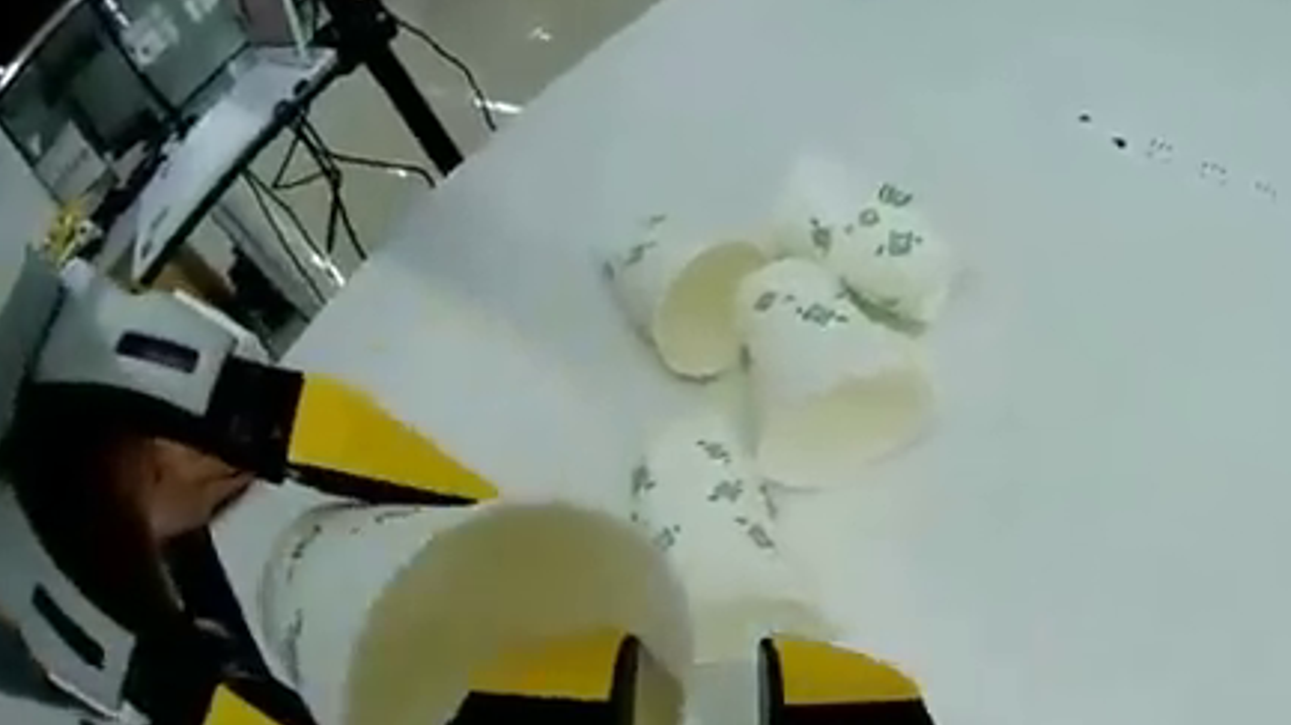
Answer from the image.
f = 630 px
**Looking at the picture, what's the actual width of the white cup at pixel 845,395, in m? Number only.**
0.071

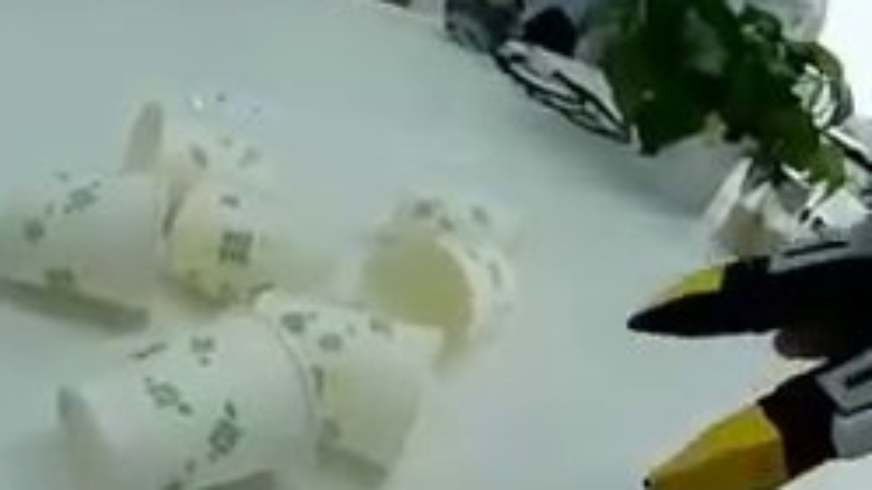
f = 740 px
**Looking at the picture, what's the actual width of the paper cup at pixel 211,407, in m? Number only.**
0.058

